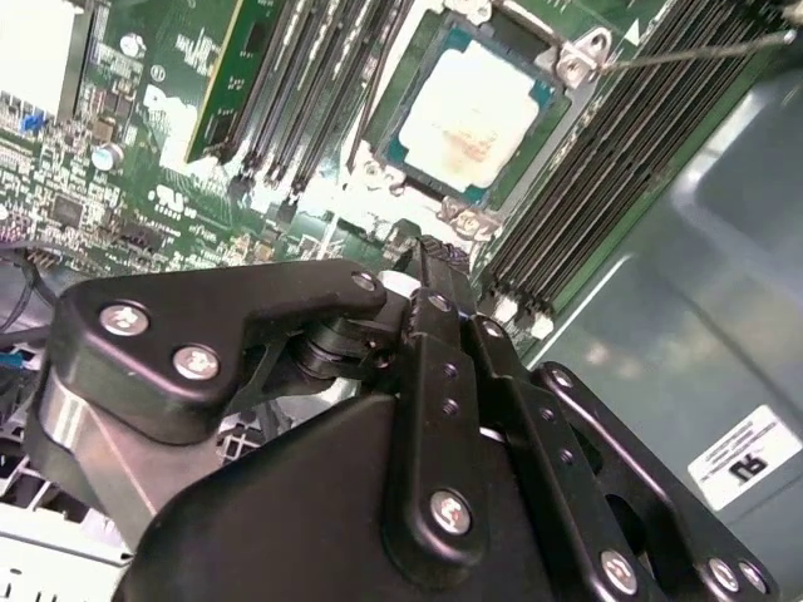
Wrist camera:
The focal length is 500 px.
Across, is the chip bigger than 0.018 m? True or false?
true

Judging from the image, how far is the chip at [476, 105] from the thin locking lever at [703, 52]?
roughly 0.085 m

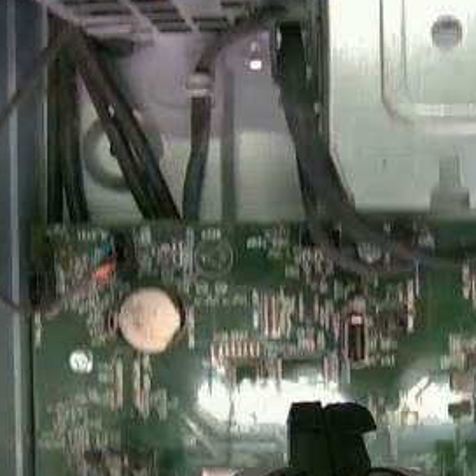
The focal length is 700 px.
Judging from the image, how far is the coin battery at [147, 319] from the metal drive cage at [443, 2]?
roughly 0.135 m

